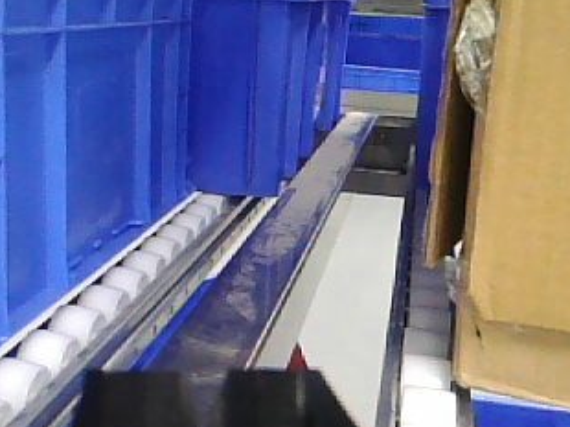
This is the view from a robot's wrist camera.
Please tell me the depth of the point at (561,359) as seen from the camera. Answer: Somewhere near 17.1 in.
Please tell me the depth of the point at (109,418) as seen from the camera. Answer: Somewhere near 3.9 in.
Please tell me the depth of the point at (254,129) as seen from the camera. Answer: Somewhere near 30.7 in.
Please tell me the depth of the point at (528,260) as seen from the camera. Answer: Somewhere near 16.6 in.
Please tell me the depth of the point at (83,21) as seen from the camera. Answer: Somewhere near 19.5 in.
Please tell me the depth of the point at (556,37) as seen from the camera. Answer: Somewhere near 15.8 in.
